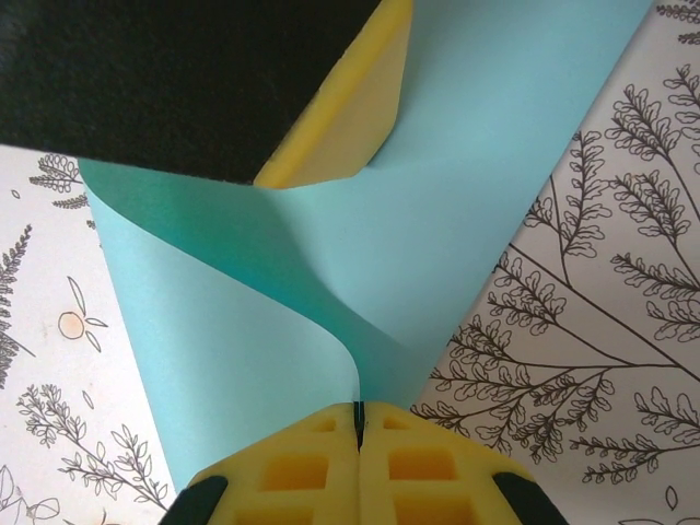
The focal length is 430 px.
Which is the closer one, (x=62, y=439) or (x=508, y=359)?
(x=508, y=359)

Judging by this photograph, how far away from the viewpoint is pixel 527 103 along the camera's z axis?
91 mm

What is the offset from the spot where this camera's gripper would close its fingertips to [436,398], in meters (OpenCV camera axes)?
(0.018, -0.004, 0.006)

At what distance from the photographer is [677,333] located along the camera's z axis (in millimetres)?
88

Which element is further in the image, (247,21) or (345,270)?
(345,270)

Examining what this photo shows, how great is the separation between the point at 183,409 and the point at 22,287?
0.227ft

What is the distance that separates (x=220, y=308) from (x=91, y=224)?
0.053m

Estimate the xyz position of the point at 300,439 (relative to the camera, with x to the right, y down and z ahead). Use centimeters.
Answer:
(-0.9, 3.1, 7.4)

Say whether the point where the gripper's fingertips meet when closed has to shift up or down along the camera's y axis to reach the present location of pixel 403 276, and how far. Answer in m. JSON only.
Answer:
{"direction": "up", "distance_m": 0.032}

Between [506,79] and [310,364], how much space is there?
0.246ft

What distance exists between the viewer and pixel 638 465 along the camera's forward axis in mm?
91

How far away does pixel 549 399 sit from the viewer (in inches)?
3.70

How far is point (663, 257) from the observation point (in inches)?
3.45

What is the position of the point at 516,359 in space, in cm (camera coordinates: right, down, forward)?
(3.6, 2.2, 9.5)

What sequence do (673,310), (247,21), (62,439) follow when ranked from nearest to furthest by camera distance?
(247,21) → (673,310) → (62,439)

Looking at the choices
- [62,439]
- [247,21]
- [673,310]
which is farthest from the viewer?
[62,439]

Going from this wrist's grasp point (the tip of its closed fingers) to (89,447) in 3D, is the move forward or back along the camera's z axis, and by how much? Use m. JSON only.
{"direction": "forward", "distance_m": 0.028}

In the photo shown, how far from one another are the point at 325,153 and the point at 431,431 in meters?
0.052

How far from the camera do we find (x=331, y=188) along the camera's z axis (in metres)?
0.099

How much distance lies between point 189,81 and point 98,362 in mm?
99

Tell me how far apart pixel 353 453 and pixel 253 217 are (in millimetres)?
56

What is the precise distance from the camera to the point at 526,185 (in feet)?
0.302

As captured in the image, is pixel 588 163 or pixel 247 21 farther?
pixel 588 163

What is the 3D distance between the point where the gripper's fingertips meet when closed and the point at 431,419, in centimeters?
1.8

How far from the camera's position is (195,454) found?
0.096 m

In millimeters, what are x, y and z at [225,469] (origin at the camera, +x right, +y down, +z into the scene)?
(-19, 32, 64)

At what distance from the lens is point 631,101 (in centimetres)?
8.7
